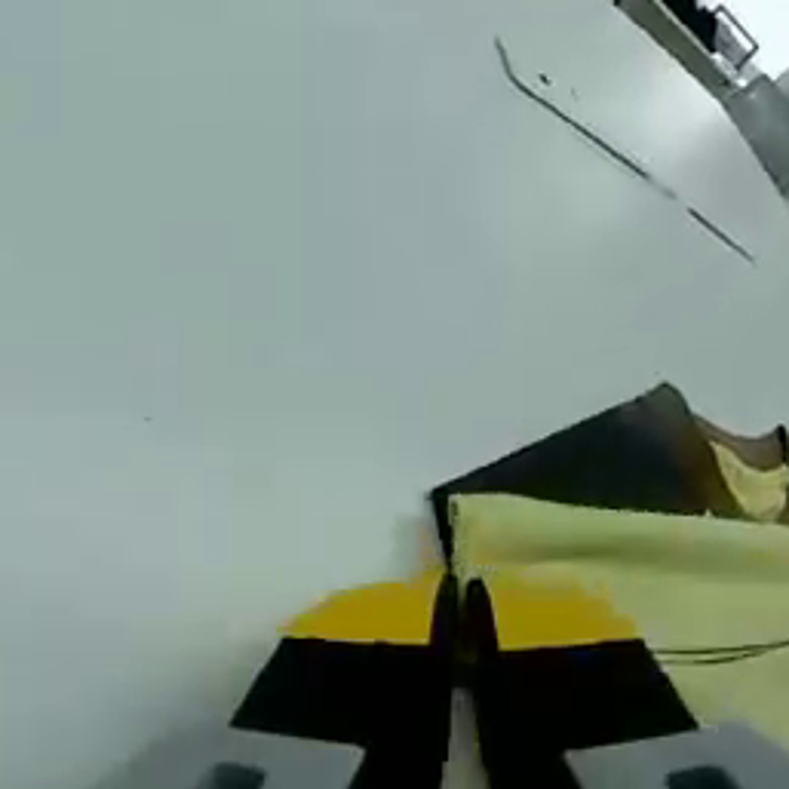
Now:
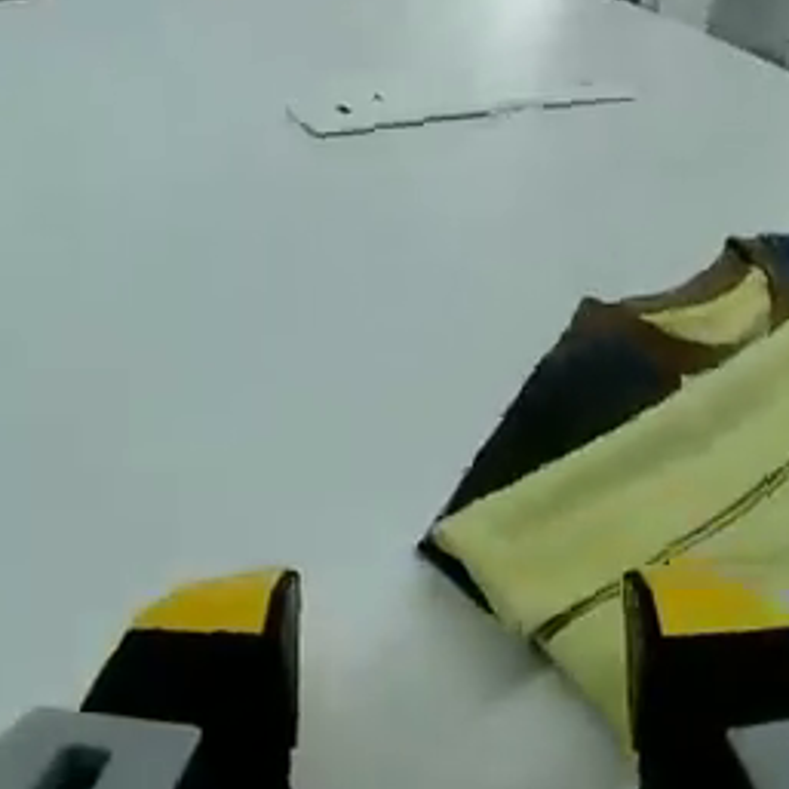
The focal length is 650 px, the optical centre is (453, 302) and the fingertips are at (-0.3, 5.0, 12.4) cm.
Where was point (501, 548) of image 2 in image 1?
[492, 546]
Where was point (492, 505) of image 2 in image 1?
[508, 505]
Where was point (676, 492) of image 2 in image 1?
[636, 600]
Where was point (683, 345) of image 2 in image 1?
[721, 485]
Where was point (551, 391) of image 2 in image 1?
[599, 440]
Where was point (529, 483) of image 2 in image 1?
[542, 508]
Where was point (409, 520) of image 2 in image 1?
[431, 458]
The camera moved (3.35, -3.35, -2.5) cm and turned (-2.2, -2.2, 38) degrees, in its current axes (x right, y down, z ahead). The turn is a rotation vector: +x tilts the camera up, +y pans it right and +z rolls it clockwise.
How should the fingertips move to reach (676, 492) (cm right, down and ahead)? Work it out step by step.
In image 1: (636, 600)
Lens distortion: too large to triangulate
Depth by eye ≈ 18.4 cm
Right of the camera ≈ 6.8 cm
Down from the camera ≈ 5.8 cm
Offset = (right, down, depth) - fingertips = (6.8, 5.8, 18.4) - (-0.3, 5.0, 12.4) = (7.1, 0.8, 6.0) cm
If I closed now, would that point be between the fingertips? no
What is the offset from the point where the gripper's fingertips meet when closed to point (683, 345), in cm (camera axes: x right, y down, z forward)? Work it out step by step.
In image 1: (721, 485)
Lens distortion: too large to triangulate
Depth by eye ≈ 24.4 cm
Right of the camera ≈ 9.0 cm
Down from the camera ≈ 1.7 cm
Offset = (right, down, depth) - fingertips = (9.0, 1.7, 24.4) - (-0.3, 5.0, 12.4) = (9.3, -3.3, 12.0) cm
If I closed now, would that point be between the fingertips? no
